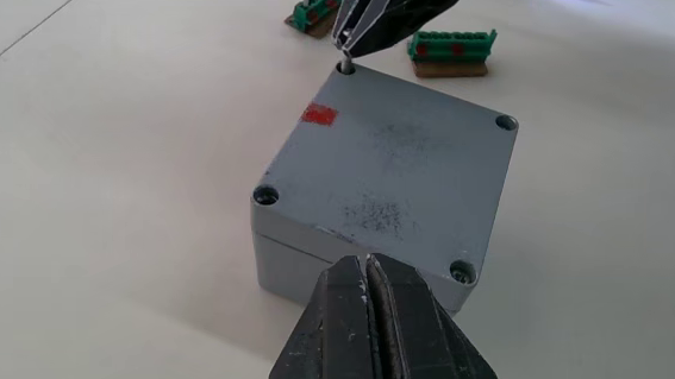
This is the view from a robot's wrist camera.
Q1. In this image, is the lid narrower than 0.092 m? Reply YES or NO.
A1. YES

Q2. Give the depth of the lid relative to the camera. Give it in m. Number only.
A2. 0.138

